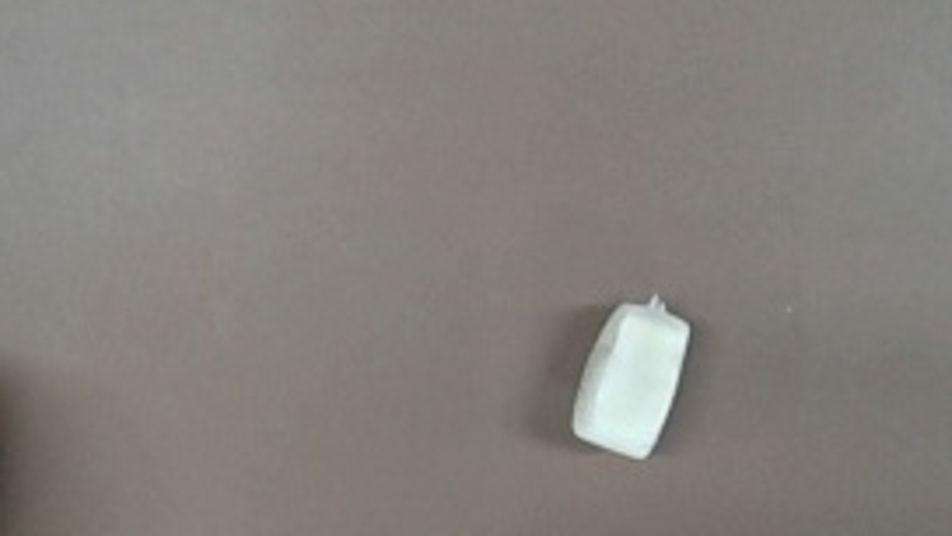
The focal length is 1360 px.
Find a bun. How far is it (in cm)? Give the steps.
Position in the image: (628, 380)
Edges: (608, 447), (657, 300)
Size in the image = sqrt((657 - 608)**2 + (447 - 300)**2) = 155 px
Real size ~ 6.8 cm
Depth = focal length * real size / size in the image = 1360 * 6.8 / 155 = 59.7 cm
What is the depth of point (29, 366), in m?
0.630
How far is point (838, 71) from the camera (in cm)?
59.4
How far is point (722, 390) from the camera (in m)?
0.615
